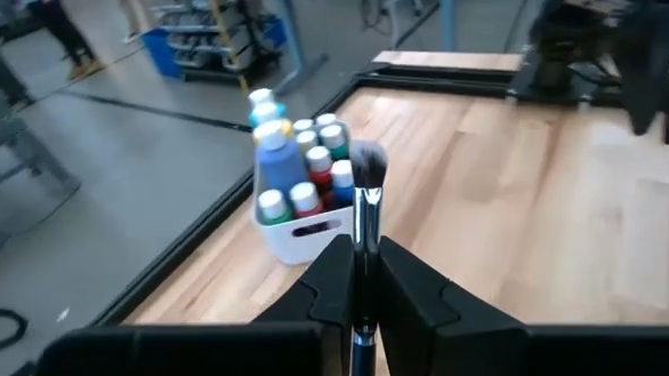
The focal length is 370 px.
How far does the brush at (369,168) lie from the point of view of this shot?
9.4 cm

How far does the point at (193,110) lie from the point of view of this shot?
299.1 cm

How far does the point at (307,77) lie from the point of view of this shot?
305.1 cm

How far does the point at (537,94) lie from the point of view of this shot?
61.4 cm

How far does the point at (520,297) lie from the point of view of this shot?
37.6 cm

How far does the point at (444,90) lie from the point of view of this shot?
71.8 cm

